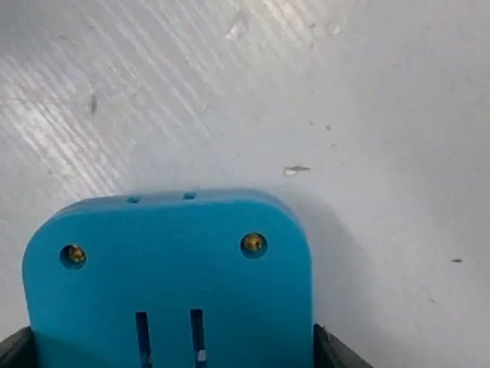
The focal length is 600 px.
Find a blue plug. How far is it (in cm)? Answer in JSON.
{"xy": [170, 300], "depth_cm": 12.9}
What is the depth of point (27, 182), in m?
0.172
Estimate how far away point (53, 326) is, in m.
0.132
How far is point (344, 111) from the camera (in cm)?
16.0
